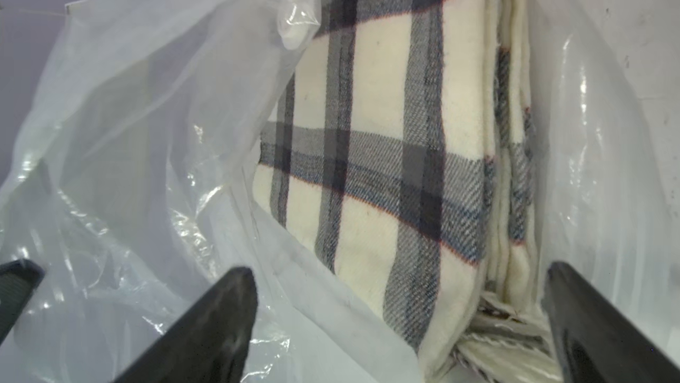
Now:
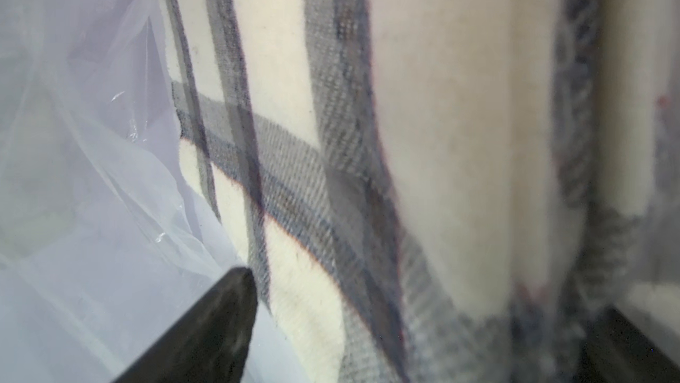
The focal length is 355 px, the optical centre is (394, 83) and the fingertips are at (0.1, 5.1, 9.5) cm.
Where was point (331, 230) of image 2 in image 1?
[400, 181]
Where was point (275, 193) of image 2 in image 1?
[358, 177]
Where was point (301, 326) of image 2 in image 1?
[361, 264]
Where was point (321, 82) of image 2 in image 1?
[411, 104]
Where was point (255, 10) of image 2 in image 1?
[370, 74]
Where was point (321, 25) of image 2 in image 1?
[415, 79]
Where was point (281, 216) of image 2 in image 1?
[359, 190]
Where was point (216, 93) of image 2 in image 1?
[317, 123]
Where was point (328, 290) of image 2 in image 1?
[390, 224]
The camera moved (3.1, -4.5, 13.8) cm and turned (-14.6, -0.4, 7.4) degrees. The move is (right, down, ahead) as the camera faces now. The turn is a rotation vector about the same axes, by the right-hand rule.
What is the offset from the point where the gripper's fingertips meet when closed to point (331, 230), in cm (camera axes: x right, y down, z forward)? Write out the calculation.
In image 1: (400, 181)
Lens distortion: small
Corrected for the turn = (400, 181) rotated by (14.6, 0.4, -7.4) degrees = (409, 87)
Disparity in y = 87 − 230 = -143 px
Pixels from centre = 87 − 83 = 4 px
Depth = (focal length × move down − pixels from centre × move ahead) / disparity = (355 × (-4.5) − 4 × 13.8) / (-143) = (-1597.5 − 55.2) / (-143) = -1652.7 / (-143) = 11.6 cm
Right of the camera ≈ -2.0 cm
Down from the camera ≈ 4.5 cm
Offset = (right, down, depth) − fingertips = (-2.0, 4.5, 11.6) − (0.1, 5.1, 9.5) = (-2.1, -0.6, 2.1) cm
Between the fingers? no
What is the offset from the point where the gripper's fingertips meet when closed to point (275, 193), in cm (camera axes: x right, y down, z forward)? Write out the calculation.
In image 1: (358, 177)
Lens distortion: small
Corrected for the turn = (358, 177) rotated by (14.6, 0.4, -7.4) degrees = (368, 88)
Disparity in y = 88 − 193 = -105 px
Pixels from centre = 88 − 83 = 5 px
Depth = (focal length × move down − pixels from centre × move ahead) / disparity = (355 × (-4.5) − 5 × 13.8) / (-105) = (-1597.5 − 69) / (-105) = -1666.5 / (-105) = 15.9 cm
Right of the camera ≈ -5.3 cm
Down from the camera ≈ 4.6 cm
Offset = (right, down, depth) − fingertips = (-5.3, 4.6, 15.9) − (0.1, 5.1, 9.5) = (-5.4, -0.5, 6.4) cm
Between the fingers? no
